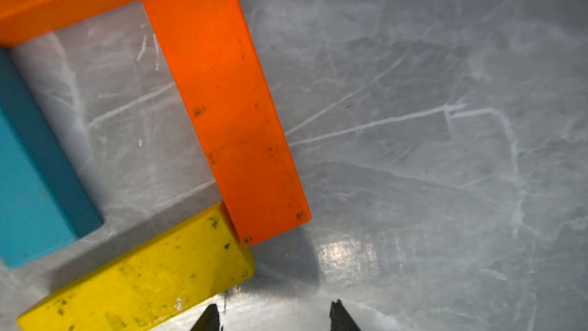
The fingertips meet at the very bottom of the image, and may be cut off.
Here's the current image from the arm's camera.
Estimate how far the side orange bar at (199, 26) sits to the left or right of the gripper tips. (Unit: inches) No need to be exact. Reply in plain English. For the side orange bar at (199, 26): 1 inch to the left.
Does the TCP fall short of the side orange bar at (199, 26) after 0.5 inches along its heading? (Y/N) Y.
Nearer to the end effector: the blue block at (26, 201) or the yellow block at (195, 261)? Reply in plain English. Pretty sure it's the yellow block.
